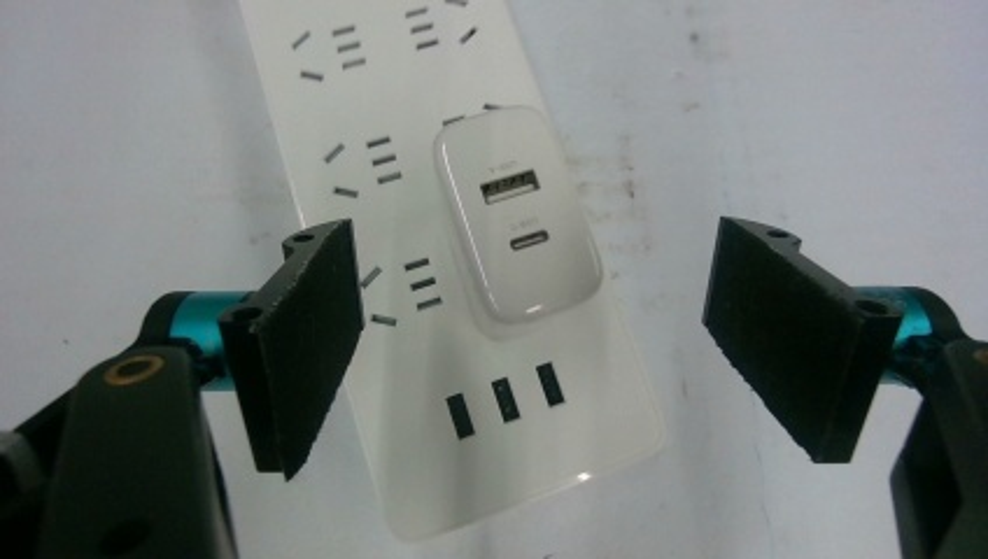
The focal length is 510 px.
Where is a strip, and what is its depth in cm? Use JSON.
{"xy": [467, 385], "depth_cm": 14.9}
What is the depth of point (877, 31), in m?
0.220
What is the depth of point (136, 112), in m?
0.189
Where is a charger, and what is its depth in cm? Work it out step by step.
Position in the image: (520, 229)
Endpoints: (485, 115), (551, 314)
Size in the image = √((551 − 485)² + (314 − 115)²) = 210 px
True size ≈ 4.7 cm
Distance from the camera = focal length × true size ÷ size in the image = 510 × 4.7 ÷ 210 = 11.4 cm
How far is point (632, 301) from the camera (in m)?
0.188
